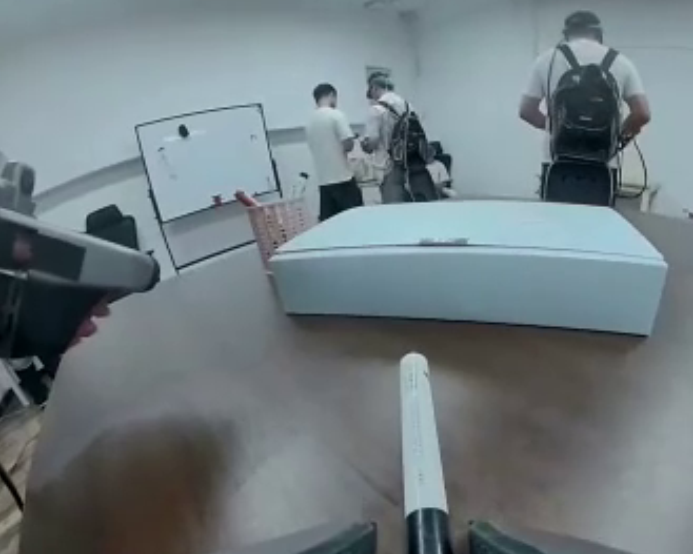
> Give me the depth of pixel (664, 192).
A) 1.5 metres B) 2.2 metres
B) 2.2 metres
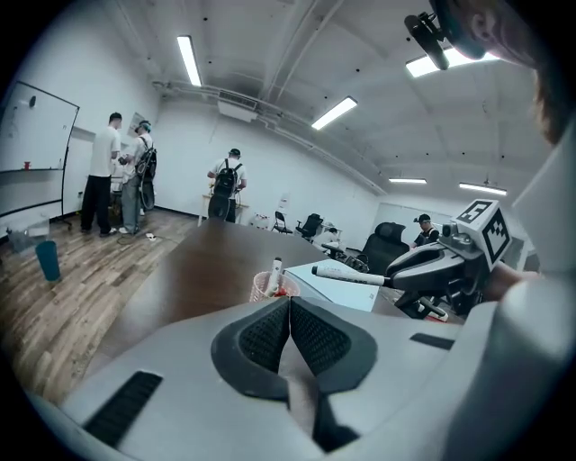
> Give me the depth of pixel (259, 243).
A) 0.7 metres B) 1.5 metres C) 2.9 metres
A) 0.7 metres
